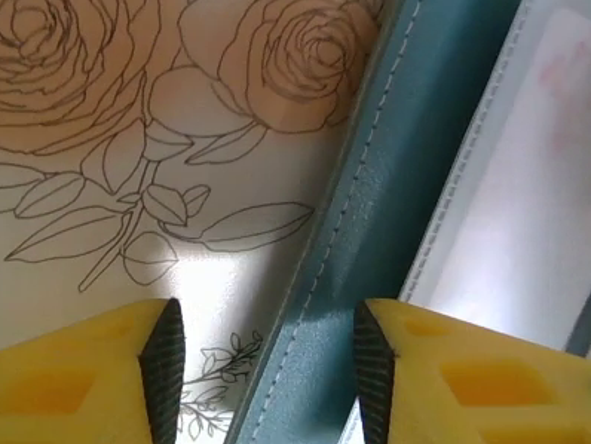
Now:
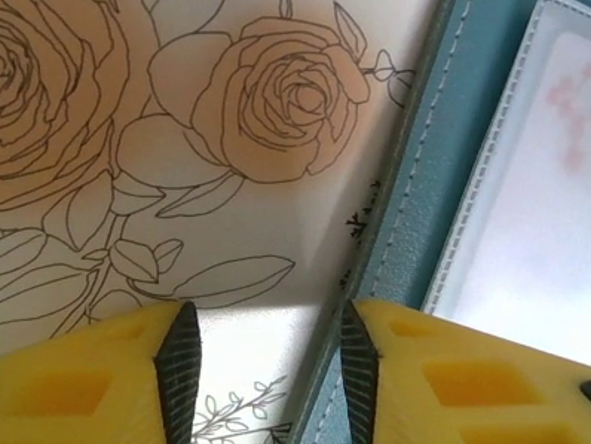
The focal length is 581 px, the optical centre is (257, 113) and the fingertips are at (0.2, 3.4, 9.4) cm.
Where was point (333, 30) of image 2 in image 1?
out of view
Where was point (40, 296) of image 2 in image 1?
[79, 235]
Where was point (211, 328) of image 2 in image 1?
[236, 272]
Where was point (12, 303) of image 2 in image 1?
[54, 242]
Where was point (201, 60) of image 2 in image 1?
[227, 15]
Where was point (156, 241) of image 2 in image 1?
[185, 186]
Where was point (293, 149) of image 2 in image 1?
[313, 101]
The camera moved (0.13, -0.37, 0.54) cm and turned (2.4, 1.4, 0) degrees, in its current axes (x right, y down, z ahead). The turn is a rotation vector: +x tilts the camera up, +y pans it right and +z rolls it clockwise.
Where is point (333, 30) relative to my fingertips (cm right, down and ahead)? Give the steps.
Same point in image 1: out of view, so can't triangulate
Depth by eye ≈ 8.8 cm
Right of the camera = (x - centre x) × depth / focal length = (333 - 257) × 8.8 / 581 = 1.2 cm
Down from the camera = (y - centre y) × depth / focal length = (30 - 113) × 8.8 / 581 = -1.3 cm
From the fingertips = (right, down, depth) - fingertips = (1.2, -1.3, 8.8) - (0.2, 3.4, 9.4) = (1.0, -4.7, -0.6) cm
Between the fingers? no
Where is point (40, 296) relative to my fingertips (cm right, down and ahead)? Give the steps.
Same point in image 1: (79, 235)
Lens distortion: small
Corrected for the turn = (79, 235) rotated by (-2.4, -1.4, 0) degrees = (62, 262)
Shift in y = 262 - 296 = -34 px
Pixels from centre = 262 - 113 = 149 px
Depth = (focal length × move down - pixels from centre × move ahead) / shift = (581 × (-0.37) - 149 × 0.54) / (-34) = (-214.97 - 80.46) / (-34) = -295.43 / (-34) = 8.7 cm
Right of the camera = (x - centre x) × depth / focal length = (40 - 257) × 8.7 / 581 = -3.2 cm
Down from the camera = (y - centre y) × depth / focal length = (296 - 113) × 8.7 / 581 = 2.7 cm
From the fingertips = (right, down, depth) - fingertips = (-3.2, 2.7, 8.7) - (0.2, 3.4, 9.4) = (-3.4, -0.7, -0.7) cm
Between the fingers? maybe
